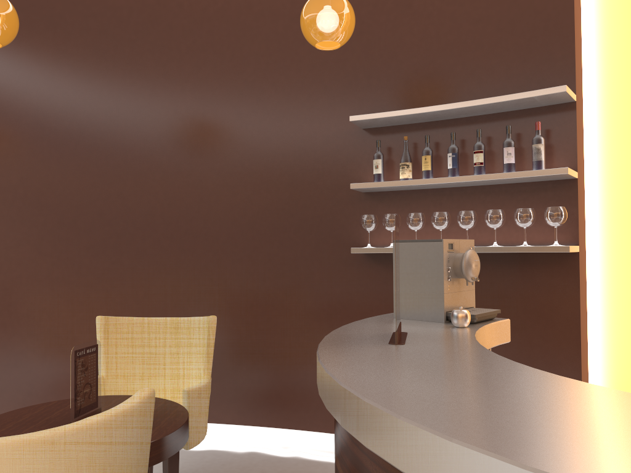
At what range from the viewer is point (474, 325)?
2133 mm

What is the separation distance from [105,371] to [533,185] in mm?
2768

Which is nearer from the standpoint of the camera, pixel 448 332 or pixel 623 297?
pixel 448 332

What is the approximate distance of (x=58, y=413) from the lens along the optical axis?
96.1 inches

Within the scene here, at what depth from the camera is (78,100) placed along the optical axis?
4314mm

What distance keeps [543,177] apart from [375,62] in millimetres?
1423

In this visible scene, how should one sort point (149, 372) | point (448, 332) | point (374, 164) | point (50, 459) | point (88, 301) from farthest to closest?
point (88, 301) → point (374, 164) → point (149, 372) → point (448, 332) → point (50, 459)

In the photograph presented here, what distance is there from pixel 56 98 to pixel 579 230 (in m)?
3.91

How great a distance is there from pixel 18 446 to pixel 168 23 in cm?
372

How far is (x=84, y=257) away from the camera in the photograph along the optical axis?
428 centimetres

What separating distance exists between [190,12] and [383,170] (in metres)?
2.01

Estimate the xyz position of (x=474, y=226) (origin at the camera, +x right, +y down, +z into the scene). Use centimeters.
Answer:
(97, -6, 334)

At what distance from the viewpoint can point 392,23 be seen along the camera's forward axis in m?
3.74

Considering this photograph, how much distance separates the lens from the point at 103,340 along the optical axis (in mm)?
3232

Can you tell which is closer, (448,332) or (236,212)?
(448,332)

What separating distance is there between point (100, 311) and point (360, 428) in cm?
360

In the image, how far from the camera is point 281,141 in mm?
4022

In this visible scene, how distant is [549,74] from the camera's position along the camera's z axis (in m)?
3.23

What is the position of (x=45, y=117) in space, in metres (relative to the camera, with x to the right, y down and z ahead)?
(-2.14, -0.94, 4.33)

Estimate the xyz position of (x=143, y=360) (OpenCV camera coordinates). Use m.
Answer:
(-1.06, 0.76, 3.36)

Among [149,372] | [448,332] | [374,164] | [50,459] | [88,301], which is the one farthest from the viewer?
[88,301]

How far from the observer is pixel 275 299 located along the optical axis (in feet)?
13.2
